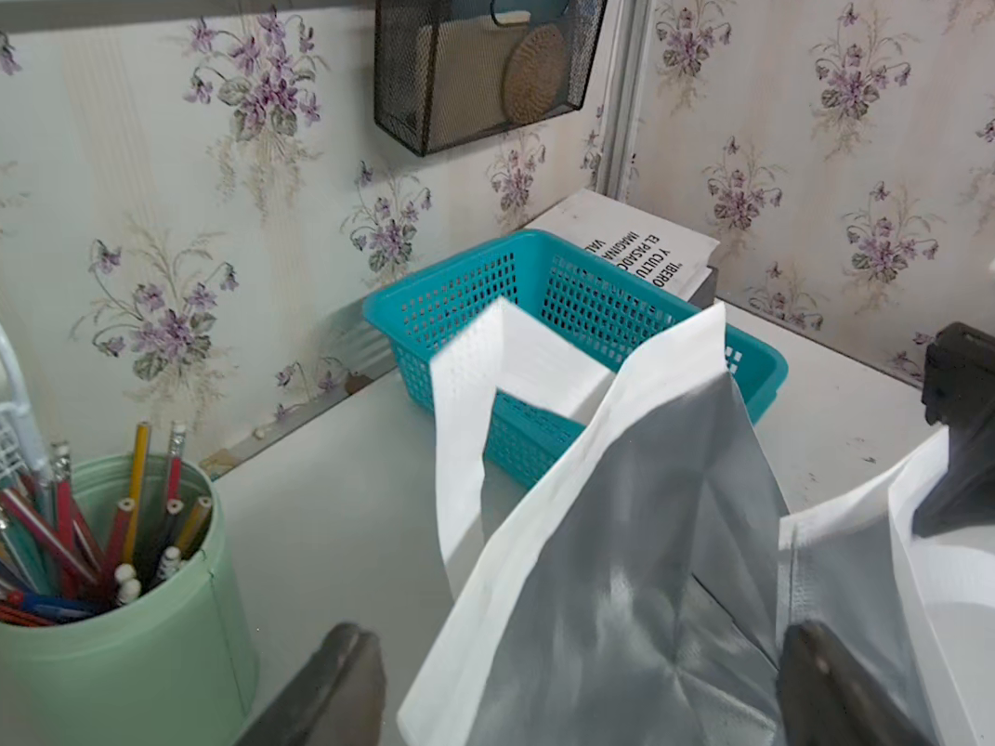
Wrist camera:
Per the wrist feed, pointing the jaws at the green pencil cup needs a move down.
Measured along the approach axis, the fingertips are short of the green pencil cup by 13.3 cm.
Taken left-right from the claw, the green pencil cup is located 22.3 cm left.
